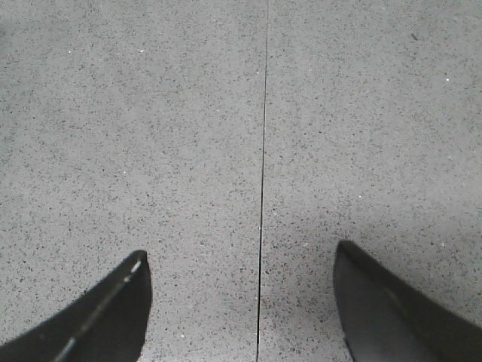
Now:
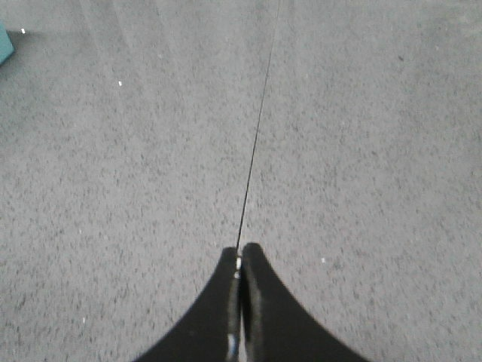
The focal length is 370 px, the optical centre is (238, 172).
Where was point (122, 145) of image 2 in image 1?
[124, 182]
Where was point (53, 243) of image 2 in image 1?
hidden
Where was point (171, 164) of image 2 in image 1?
[179, 203]
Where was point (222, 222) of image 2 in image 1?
[241, 270]
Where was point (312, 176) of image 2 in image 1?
[326, 208]
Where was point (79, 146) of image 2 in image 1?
[79, 186]
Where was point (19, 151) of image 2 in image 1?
[17, 196]
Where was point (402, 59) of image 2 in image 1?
[415, 37]
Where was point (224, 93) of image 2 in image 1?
[221, 100]
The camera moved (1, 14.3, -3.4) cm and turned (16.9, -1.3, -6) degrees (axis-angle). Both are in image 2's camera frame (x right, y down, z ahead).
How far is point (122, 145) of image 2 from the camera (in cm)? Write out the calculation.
In image 1: (124, 182)
Lens distortion: small
Corrected for the turn = (124, 182) rotated by (-16.9, 1.3, 6) degrees = (122, 282)
Shift in y = 282 - 145 = 137 px
Pixels from centre = 282 - 172 = 110 px
Depth = (focal length * move down - pixels from centre * move ahead) / shift = (370 * 14.3 - 110 * (-3.4)) / 137 = (5291 - (-374)) / 137 = 5665 / 137 = 41.4 cm
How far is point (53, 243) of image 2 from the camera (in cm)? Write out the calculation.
In image 1: hidden, so can't triangulate
Depth: about 33.9 cm
